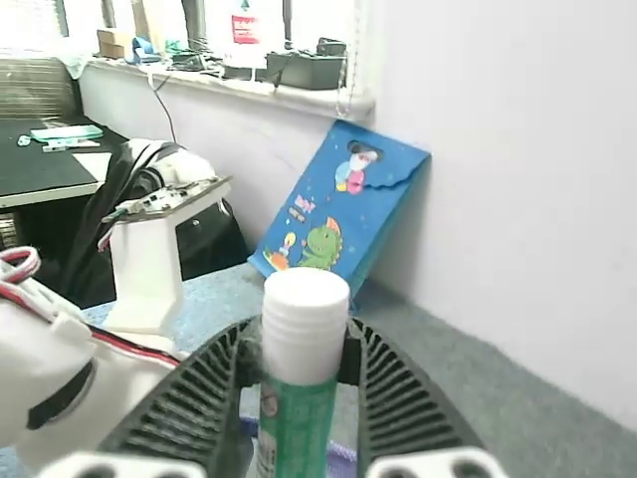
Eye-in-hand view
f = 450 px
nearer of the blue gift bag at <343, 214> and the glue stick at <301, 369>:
The glue stick.
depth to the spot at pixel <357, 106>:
24.5 in.
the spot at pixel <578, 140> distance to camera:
17.2 in.
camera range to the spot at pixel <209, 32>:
48.9 in.
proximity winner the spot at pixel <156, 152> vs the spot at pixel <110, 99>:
The spot at pixel <156, 152>.
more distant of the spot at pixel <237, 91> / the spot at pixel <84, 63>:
The spot at pixel <84, 63>.
